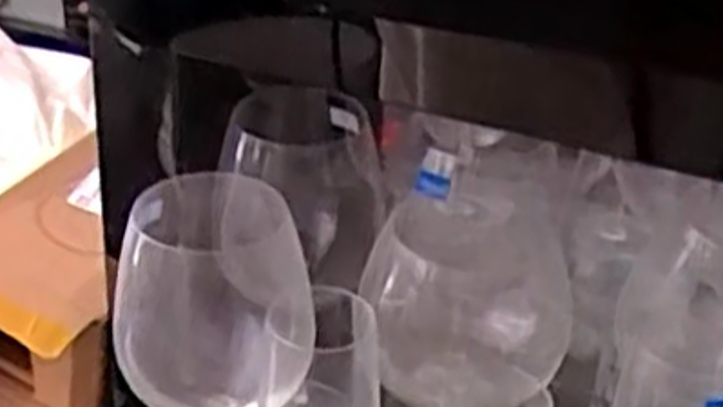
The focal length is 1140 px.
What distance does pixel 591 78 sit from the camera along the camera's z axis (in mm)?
379

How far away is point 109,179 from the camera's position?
60.8 centimetres

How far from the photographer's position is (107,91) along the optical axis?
0.565 meters

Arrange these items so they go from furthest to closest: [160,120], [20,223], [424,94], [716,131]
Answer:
[20,223]
[160,120]
[424,94]
[716,131]

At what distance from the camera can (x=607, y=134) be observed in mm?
398

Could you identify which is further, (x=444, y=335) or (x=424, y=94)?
(x=444, y=335)

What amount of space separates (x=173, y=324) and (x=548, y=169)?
0.980 ft

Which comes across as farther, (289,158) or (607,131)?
(289,158)

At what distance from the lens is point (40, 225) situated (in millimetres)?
694

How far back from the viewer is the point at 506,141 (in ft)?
2.442

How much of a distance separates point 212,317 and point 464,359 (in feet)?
0.481

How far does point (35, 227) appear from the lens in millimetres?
692

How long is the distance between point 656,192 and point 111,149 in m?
0.330

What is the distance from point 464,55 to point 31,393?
0.437 metres

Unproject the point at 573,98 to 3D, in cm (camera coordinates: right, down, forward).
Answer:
(7.2, -3.6, 38.8)

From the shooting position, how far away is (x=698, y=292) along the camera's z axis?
0.564 metres

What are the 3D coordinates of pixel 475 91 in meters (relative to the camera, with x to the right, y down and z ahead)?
(0.041, -0.040, 0.407)

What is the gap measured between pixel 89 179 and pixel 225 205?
0.709ft

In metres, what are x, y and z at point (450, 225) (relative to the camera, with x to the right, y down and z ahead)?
(0.065, 0.016, 0.831)

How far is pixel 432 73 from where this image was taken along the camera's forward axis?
409 millimetres

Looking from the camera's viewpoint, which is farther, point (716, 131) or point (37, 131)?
point (37, 131)

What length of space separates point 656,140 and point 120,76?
27.2cm

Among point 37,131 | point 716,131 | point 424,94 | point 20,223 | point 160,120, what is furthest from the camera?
point 37,131
